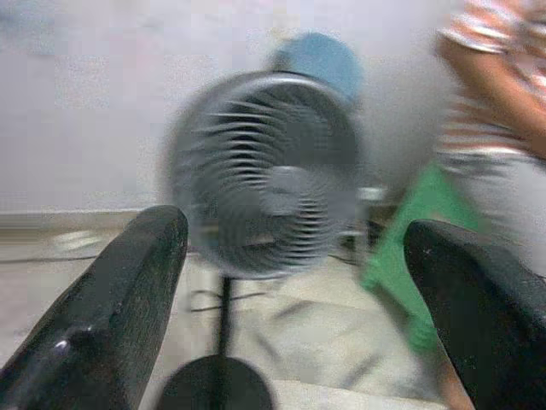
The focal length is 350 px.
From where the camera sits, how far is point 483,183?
33.26 inches

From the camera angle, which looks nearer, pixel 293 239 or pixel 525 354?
pixel 525 354

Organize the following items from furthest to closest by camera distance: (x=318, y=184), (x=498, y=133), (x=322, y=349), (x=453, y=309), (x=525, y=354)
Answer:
(x=322, y=349) > (x=498, y=133) > (x=318, y=184) > (x=453, y=309) > (x=525, y=354)

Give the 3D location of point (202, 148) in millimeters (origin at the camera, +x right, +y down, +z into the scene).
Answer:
(-79, -62, 381)

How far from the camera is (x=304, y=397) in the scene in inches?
34.95

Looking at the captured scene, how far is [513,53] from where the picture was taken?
80.6 cm

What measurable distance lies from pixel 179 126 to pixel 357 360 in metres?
0.890

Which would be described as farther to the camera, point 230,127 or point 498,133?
point 498,133

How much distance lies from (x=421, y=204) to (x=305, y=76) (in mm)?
817

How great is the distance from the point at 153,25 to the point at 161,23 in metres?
0.027

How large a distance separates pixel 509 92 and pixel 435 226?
2.877 ft

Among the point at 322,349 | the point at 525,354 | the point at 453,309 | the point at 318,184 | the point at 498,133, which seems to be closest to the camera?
the point at 525,354

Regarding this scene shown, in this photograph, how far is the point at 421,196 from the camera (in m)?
1.093

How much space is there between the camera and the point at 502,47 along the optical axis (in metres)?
0.777

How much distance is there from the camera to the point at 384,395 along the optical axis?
3.040 feet

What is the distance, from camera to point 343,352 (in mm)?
1024

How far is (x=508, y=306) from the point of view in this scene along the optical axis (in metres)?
0.062

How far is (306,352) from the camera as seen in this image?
100.2cm

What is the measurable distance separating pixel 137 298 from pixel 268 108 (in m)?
0.356

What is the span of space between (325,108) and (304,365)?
77.9 cm

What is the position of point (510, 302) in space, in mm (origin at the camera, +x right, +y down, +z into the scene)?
(42, 17, 62)

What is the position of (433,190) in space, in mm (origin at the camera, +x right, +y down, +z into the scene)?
(482, -43, 1056)

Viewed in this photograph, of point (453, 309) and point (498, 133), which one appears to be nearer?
point (453, 309)
